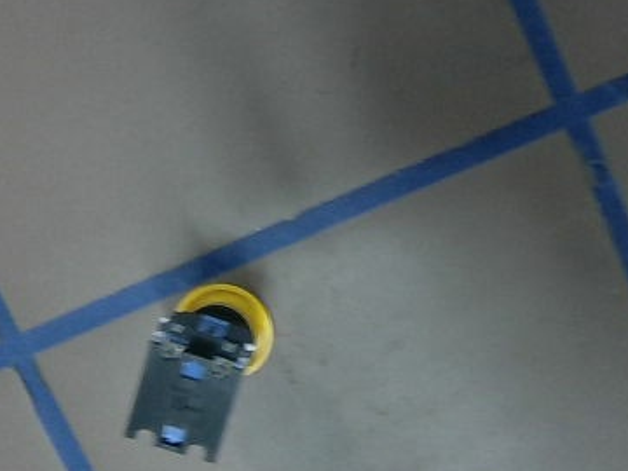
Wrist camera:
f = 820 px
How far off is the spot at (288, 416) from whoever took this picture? The depth at the spot at (288, 416) is 33.2 cm.
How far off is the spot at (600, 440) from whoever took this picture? The depth at the spot at (600, 440) is 32.4 cm.
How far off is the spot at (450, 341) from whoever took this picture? The depth at the spot at (450, 341) is 32.1 cm.
